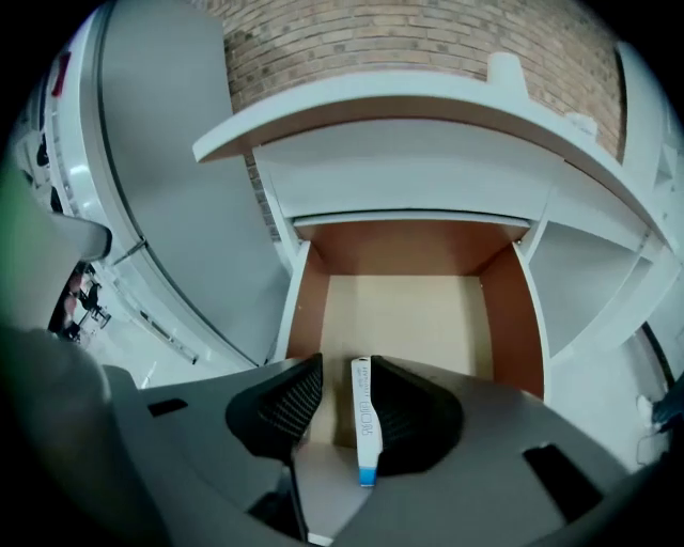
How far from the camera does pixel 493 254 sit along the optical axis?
18.3 cm

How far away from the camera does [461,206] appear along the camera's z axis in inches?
5.02

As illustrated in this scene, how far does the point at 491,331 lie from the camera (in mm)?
198

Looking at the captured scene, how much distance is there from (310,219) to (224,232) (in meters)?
0.527

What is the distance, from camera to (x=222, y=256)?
500 millimetres

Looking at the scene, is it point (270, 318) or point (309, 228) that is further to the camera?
point (270, 318)

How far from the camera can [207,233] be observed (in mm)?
431

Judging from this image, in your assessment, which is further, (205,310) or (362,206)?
(205,310)

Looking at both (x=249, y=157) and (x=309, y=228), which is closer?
(x=309, y=228)

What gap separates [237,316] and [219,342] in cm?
12.4

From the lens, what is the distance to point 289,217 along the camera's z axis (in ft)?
0.585

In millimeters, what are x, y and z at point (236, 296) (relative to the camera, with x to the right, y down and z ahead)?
(-427, 89, 566)

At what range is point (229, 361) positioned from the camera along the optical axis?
0.518 m

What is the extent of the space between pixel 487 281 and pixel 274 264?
886 millimetres

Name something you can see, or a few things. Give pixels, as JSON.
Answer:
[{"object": "open drawer", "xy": [418, 311]}]

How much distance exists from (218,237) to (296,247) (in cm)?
47.3

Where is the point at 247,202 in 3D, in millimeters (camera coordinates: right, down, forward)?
(-428, -314, 614)

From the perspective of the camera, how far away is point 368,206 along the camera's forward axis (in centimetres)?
14.9
